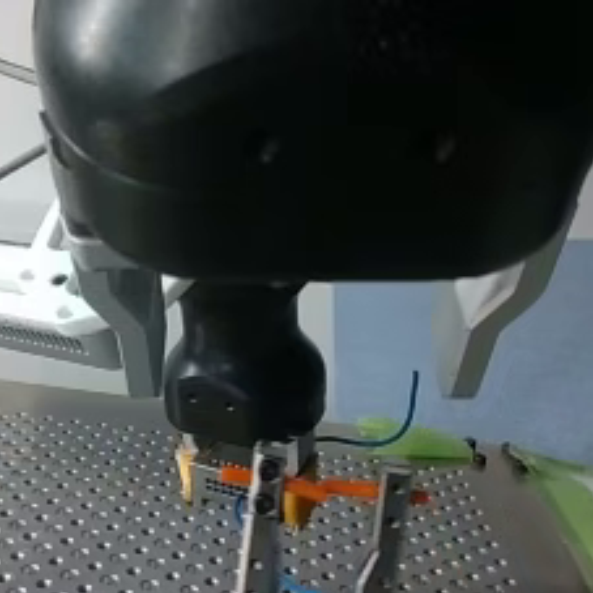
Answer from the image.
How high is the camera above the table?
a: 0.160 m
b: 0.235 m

b

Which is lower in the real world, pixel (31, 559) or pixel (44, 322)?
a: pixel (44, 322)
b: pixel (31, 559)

b

